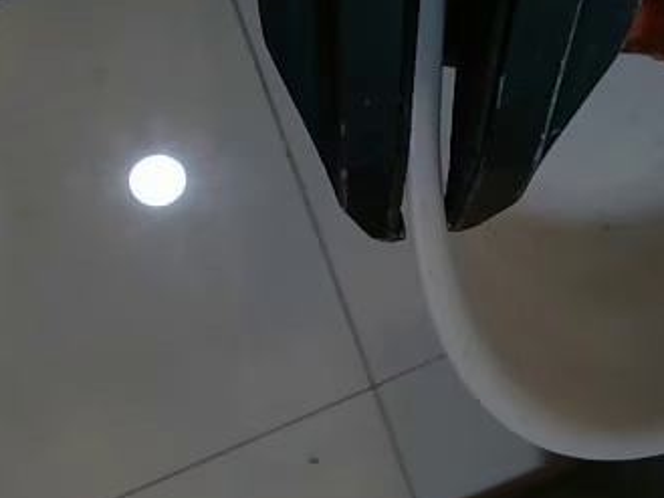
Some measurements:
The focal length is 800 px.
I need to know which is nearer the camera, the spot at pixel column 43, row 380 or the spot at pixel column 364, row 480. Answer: the spot at pixel column 43, row 380
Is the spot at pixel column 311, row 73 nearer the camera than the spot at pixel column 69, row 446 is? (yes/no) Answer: yes
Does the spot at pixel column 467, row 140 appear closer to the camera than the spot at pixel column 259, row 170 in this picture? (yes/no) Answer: yes
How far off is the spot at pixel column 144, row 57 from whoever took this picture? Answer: about 26.7 inches
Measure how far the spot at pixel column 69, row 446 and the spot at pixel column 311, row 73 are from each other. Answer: about 32.5 inches
